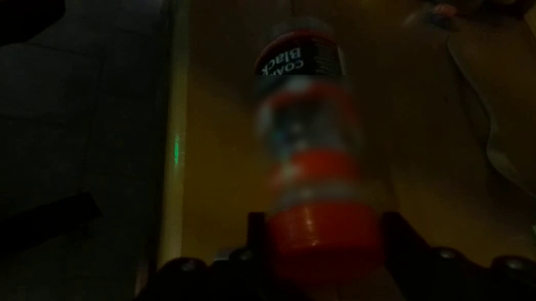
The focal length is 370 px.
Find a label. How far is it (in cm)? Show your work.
Pixel: (302, 54)
Edge pixels: (261, 52), (339, 52)
Apparent size = 339 − 261 = 78 px
Real size ≈ 4.1 cm
Depth = focal length × real size / apparent size = 370 × 4.1 / 78 = 19.4 cm
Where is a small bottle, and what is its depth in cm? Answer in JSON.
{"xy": [325, 249], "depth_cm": 14.1}
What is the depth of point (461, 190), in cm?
27.6
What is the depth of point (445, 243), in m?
0.248
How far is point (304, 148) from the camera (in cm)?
16.6
